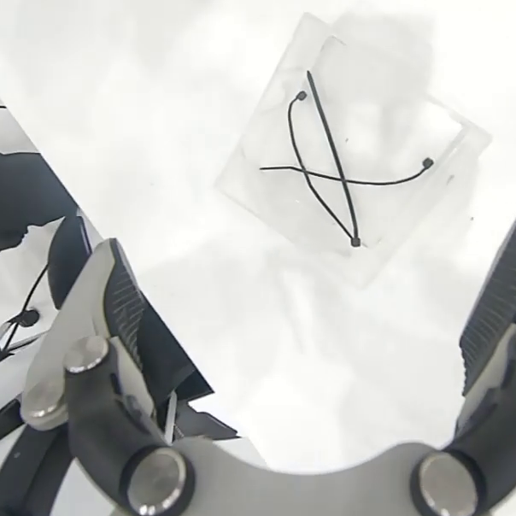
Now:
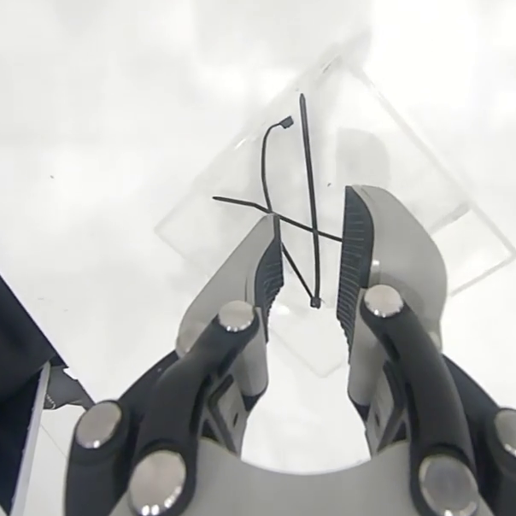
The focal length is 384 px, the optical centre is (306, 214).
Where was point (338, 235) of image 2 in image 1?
[363, 179]
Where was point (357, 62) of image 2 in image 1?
[344, 33]
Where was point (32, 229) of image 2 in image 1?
[140, 226]
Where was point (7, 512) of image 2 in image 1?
hidden
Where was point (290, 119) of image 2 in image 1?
[305, 91]
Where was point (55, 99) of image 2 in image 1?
[145, 122]
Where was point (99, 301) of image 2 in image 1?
[191, 278]
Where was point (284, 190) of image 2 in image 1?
[312, 151]
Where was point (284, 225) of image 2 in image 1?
[316, 179]
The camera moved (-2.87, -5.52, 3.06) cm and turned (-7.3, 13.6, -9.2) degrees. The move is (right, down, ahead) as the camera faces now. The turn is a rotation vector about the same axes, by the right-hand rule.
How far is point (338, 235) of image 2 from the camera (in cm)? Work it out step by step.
In image 1: (363, 179)
Lens distortion: small
With the camera's turn undone = (363, 179) rotated by (7.3, -13.6, 9.2) degrees = (281, 132)
Parallax in y = 132 - 235 = -103 px
Pixels from centre = 132 - 214 = -82 px
Depth = (focal length · move down - pixels from centre · move ahead) / parallax = (384 · (-5.52) - (-82) · 3.06) / (-103) = (-2119.68 - (-250.92)) / (-103) = -1868.76 / (-103) = 18.1 cm
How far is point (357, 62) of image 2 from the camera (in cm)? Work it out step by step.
In image 1: (344, 33)
Lens distortion: small
With the camera's turn undone = (344, 33) rotated by (7.3, -13.6, 9.2) degrees = (287, -28)
Parallax in y = -28 - 62 = -90 px
Pixels from centre = -28 - 214 = -242 px
Depth = (focal length · move down - pixels from centre · move ahead) / parallax = (384 · (-5.52) - (-242) · 3.06) / (-90) = (-2119.68 - (-740.52)) / (-90) = -1379.16 / (-90) = 15.3 cm
